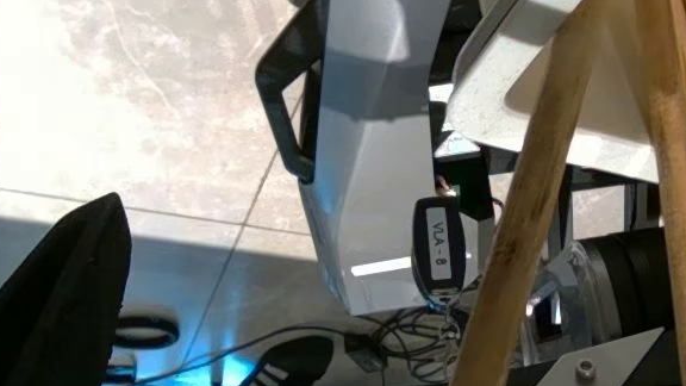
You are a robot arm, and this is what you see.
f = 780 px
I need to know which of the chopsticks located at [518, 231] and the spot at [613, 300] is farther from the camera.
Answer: The spot at [613, 300]
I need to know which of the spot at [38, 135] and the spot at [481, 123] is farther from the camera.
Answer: The spot at [38, 135]
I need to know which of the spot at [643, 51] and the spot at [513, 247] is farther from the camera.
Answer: The spot at [643, 51]
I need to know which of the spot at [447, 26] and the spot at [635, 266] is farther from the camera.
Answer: The spot at [447, 26]
